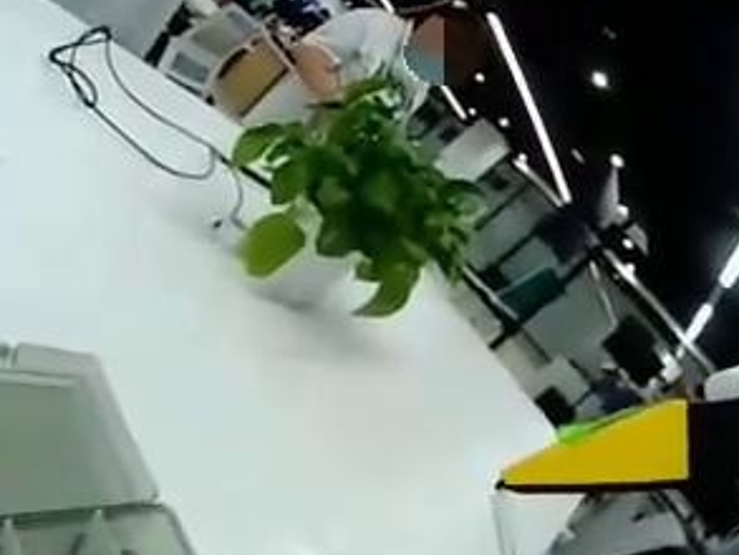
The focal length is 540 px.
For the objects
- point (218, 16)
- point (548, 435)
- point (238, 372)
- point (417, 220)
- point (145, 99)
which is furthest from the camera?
point (218, 16)

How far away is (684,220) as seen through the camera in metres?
4.494

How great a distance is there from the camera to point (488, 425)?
3.512 feet

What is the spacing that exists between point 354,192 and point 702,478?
587 mm

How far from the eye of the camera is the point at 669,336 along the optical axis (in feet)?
15.696

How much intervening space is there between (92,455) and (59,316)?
143 mm

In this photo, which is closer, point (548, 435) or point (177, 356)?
point (177, 356)

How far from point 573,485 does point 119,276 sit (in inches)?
18.31

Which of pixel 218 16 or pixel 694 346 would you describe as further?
pixel 694 346

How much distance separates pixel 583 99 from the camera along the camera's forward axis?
464.9 centimetres

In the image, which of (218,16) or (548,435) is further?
(218,16)

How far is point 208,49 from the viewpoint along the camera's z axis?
8.608 ft

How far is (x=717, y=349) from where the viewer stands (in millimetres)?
4721

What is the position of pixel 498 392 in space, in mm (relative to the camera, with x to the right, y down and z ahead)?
(348, 313, 1398)

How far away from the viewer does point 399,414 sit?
0.749m

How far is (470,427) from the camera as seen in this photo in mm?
963

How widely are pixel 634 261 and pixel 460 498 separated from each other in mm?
5256

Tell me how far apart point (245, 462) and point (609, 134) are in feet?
16.779

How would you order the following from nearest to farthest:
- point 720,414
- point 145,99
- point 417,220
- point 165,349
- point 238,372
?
1. point 720,414
2. point 165,349
3. point 238,372
4. point 417,220
5. point 145,99

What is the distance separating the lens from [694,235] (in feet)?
14.677

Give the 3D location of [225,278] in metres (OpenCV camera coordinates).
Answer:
(-0.179, -0.003, 0.646)

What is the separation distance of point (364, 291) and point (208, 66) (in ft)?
7.360

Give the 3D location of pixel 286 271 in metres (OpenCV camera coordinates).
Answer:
(-0.110, -0.010, 0.694)
